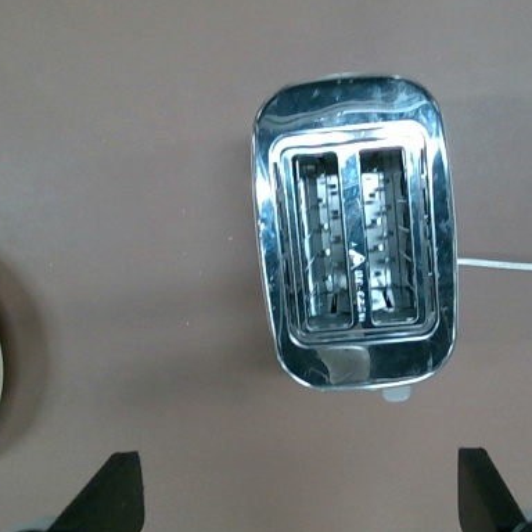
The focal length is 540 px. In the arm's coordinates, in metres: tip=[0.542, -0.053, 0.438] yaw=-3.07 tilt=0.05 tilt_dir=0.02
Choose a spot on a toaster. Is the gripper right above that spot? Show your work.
Toaster: at (355, 230)
Spot straight below the gripper: (335, 298)
Offset right in the picture: about 0.017 m
Offset up in the picture: about 0.056 m
Picture right, in the arm's axes = (cos(yaw), sin(yaw)) = (cos(-3.07), sin(-3.07)) = (-0.997, -0.072)
Picture up, in the arm's axes = (-sin(yaw), cos(yaw)) = (0.072, -0.997)
Move = offset right * picture right + offset up * picture up = 0.017 * (-0.997, -0.072) + 0.056 * (0.072, -0.997) = (-0.013, -0.057) m
Target = tip + move = (0.542, -0.053) + (-0.013, -0.057) = (0.529, -0.110) m
Length of the move = sqrt((-0.013)^2 + (-0.057)^2) = 0.058 m
Lined up (within 0.02 m)? 0.058 >= 0.02, so no
